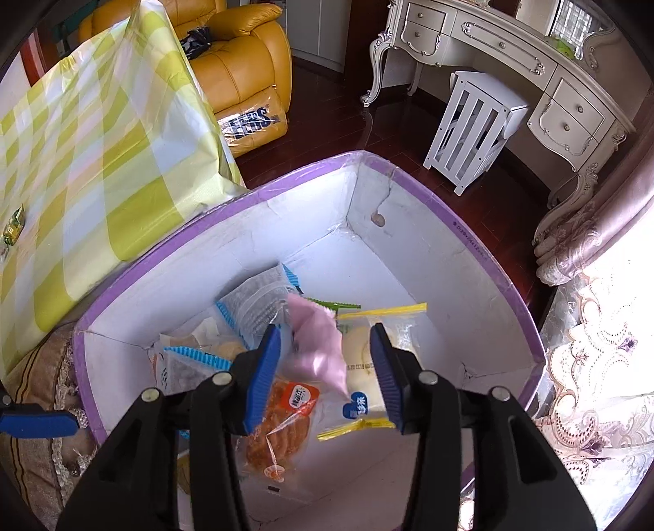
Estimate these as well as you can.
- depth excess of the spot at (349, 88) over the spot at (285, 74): 541 mm
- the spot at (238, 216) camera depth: 182 mm
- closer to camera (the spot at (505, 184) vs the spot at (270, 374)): the spot at (270, 374)
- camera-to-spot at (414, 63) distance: 1125 mm
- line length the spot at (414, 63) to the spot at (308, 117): 823 mm
